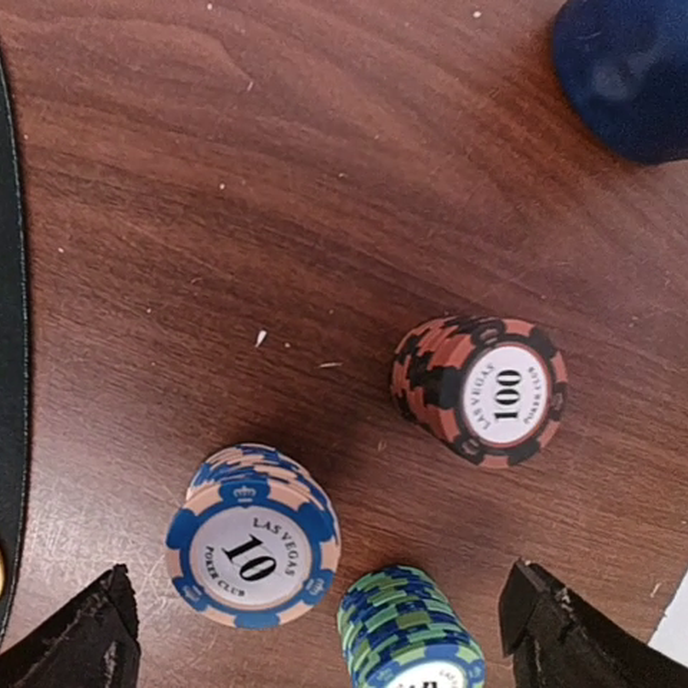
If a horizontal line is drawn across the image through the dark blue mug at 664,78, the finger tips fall below it.
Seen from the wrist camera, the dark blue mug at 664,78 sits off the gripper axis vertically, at 0.12 m up.
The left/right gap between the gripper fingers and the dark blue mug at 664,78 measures 0.11 m to the right.
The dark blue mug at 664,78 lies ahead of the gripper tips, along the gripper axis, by 0.07 m.
